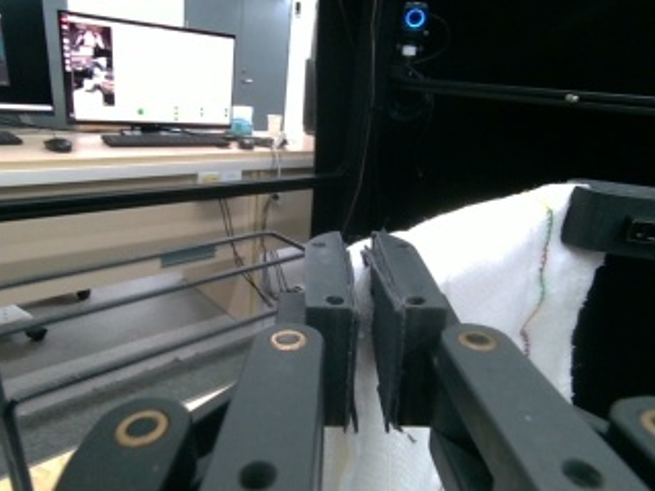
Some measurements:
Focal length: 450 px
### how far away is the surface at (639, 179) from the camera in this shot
Looks like 41.6 in.

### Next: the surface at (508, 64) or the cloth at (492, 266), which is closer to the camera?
Looks like the cloth at (492, 266).

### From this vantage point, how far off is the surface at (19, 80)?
Depth: 54.5 in.

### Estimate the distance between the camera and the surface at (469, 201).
The surface at (469, 201) sits about 56.2 in away.

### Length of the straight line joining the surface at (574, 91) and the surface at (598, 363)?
Around 27.0 in.

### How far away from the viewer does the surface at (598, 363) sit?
It's 45.5 in away.

